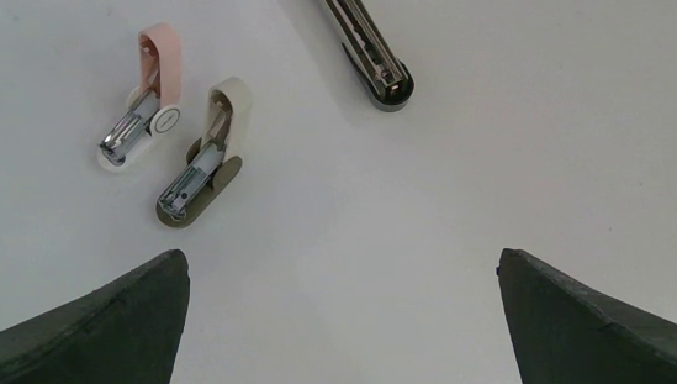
Is point (548,190) less than 20 cm away from where the picture was taken?
=> no
Please determine how far apart point (582,42) and point (638,131) are. Use centimetres. Number only.
=> 7.3
How much is the distance from point (242,54) to point (229,329), in centimetres? Number only.
=> 19.2
What distance is point (582,42) from the camera at, in centimetres? Number only.
=> 37.0
